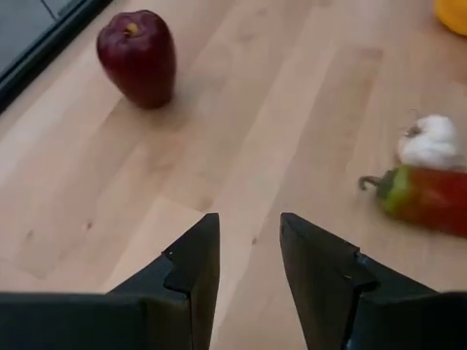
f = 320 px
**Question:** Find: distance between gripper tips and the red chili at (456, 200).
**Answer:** 0.193 m.

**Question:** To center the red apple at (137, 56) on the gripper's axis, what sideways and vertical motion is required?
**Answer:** Left: 0.080 m, up: 0.061 m.

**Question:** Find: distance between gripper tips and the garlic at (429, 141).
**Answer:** 0.202 m.

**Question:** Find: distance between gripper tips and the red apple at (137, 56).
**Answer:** 0.210 m.

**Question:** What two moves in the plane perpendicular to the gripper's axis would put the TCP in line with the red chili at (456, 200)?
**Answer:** Right: 0.157 m, down: 0.035 m.

